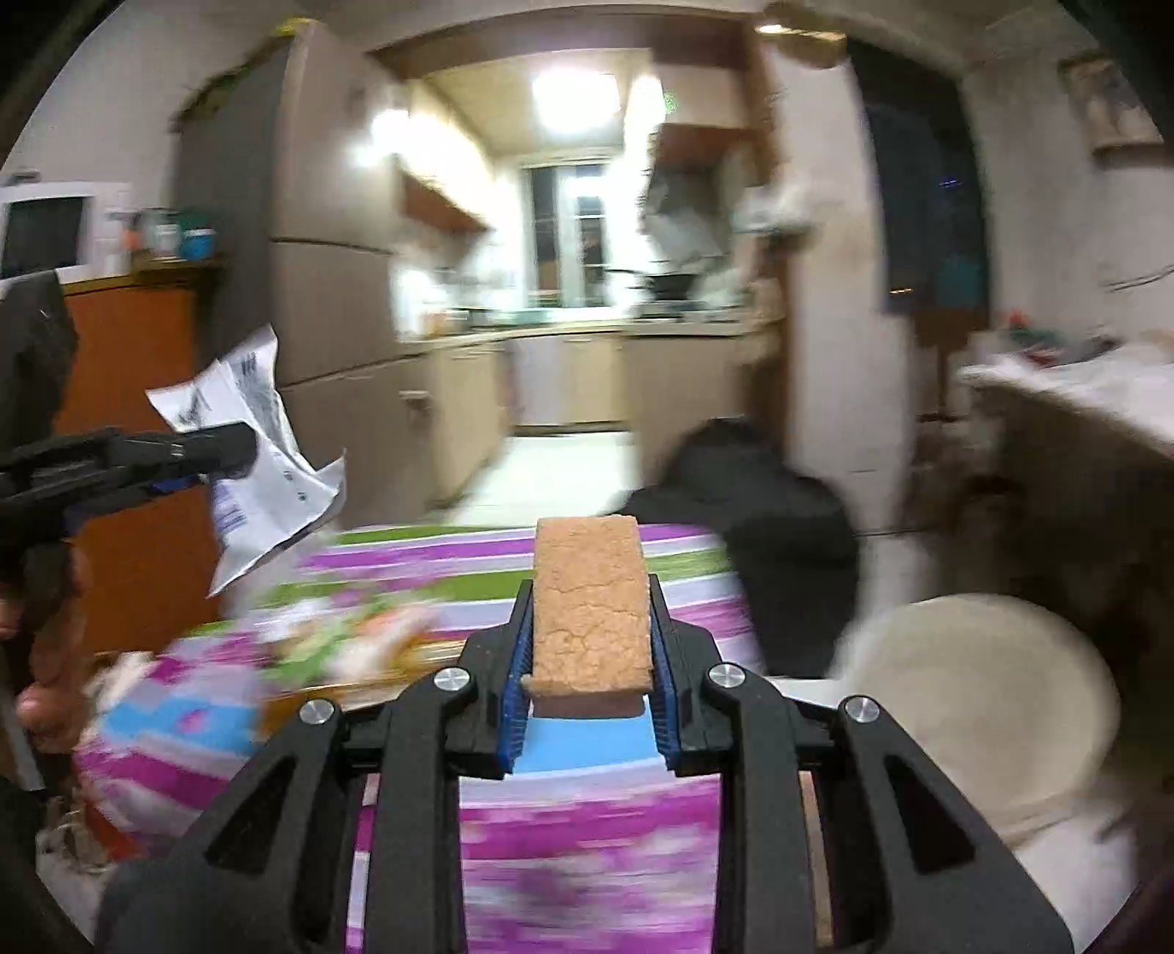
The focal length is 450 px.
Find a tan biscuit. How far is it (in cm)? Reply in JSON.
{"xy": [590, 600], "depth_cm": 10.5}
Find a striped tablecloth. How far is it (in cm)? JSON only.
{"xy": [587, 829], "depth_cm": 22.8}
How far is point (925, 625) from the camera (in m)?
0.33
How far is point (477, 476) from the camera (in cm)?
247.1
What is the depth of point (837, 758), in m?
0.06
